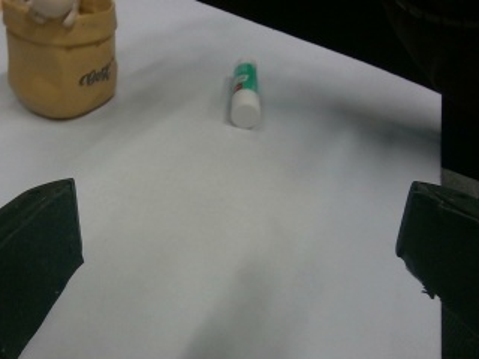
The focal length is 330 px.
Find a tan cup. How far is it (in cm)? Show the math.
Location: (62, 57)
Opposite edges: (59, 20), (59, 117)
Span in pixels = 117 - 20 = 97 px
Actual span: about 7.0 cm
Depth = focal length * actual span / span in pixels = 330 * 7.0 / 97 = 23.8 cm
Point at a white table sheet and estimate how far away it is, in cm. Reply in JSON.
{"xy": [240, 220], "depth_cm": 21.8}
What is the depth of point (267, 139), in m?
0.288
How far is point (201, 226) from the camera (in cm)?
20.8
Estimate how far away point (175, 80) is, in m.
0.334
